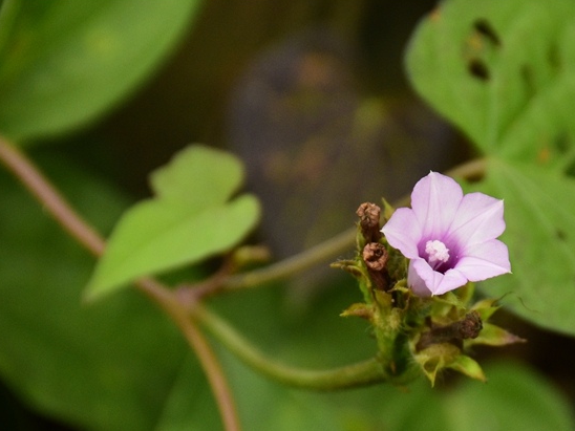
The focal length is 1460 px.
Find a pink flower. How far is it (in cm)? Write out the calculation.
Pixel: (448, 236)
Endpoints: (399, 209), (511, 271)
Apparent span = sqrt((511 - 399)^2 + (271 - 209)^2) = 128 px
True span ≈ 1.8 cm
Depth = focal length * true span / apparent span = 1460 * 1.8 / 128 = 20.5 cm
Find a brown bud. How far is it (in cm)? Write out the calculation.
Pixel: (451, 332)
Endpoints: (414, 345), (481, 322)
Apparent span = sqrt((481 - 414)^2 + (345 - 322)^2) = 71 px
True span ≈ 1.0 cm
Depth = focal length * true span / apparent span = 1460 * 1.0 / 71 = 20.6 cm
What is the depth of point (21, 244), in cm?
32.0
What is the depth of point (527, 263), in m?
0.249
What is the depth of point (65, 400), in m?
0.310
